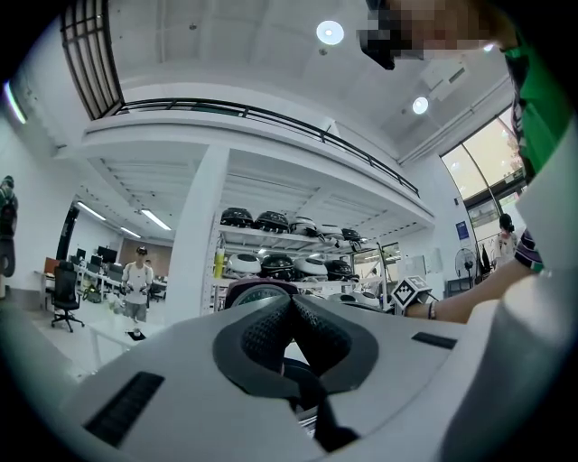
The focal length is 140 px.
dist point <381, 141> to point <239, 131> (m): 4.4
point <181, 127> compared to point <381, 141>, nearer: point <181, 127>
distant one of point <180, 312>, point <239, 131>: point <239, 131>
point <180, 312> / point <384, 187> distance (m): 3.0
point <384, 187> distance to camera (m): 2.0
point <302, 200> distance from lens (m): 2.6
